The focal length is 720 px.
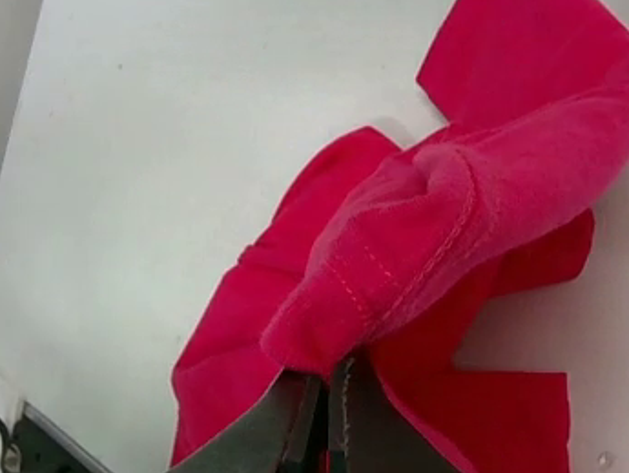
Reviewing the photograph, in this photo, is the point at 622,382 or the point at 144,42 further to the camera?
the point at 144,42

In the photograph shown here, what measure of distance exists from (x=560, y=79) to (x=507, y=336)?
0.121m

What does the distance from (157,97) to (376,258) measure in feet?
1.542

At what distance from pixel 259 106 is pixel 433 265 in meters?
0.369

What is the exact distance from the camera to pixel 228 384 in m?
0.401

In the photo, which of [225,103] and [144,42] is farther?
[144,42]

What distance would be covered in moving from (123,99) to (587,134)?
444 mm

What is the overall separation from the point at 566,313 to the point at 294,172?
0.644 feet

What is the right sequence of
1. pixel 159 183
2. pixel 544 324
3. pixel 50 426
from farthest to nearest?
pixel 50 426 → pixel 159 183 → pixel 544 324

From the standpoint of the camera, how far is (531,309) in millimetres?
333

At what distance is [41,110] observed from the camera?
690 mm

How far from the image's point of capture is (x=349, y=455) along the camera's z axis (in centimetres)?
8.5

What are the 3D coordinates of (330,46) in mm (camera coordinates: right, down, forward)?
(11, -116, 447)

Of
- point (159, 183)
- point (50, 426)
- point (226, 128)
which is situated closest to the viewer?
point (226, 128)

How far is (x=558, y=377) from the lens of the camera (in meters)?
0.316

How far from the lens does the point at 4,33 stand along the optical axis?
0.751 meters

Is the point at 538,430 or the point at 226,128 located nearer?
the point at 538,430

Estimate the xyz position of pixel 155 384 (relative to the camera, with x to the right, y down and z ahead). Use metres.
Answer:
(-0.112, 0.105, 0.517)

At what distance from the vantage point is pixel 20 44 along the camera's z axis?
2.515 feet

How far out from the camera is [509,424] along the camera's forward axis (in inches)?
12.41

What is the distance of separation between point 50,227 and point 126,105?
14.0 centimetres

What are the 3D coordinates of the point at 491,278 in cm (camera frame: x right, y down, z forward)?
(8.0, 1.9, 32.0)

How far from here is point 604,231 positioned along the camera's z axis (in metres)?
0.316
